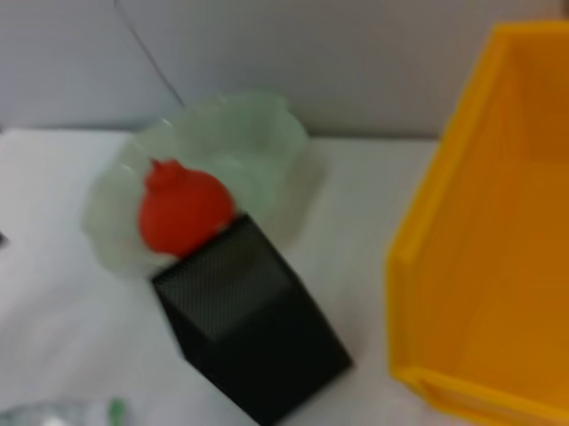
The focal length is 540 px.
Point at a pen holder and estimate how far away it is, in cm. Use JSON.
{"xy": [249, 328], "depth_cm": 28.2}
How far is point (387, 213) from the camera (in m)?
0.430
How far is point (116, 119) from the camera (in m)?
0.694
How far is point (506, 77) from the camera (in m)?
0.332
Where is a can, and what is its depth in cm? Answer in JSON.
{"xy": [499, 266], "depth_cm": 36.1}
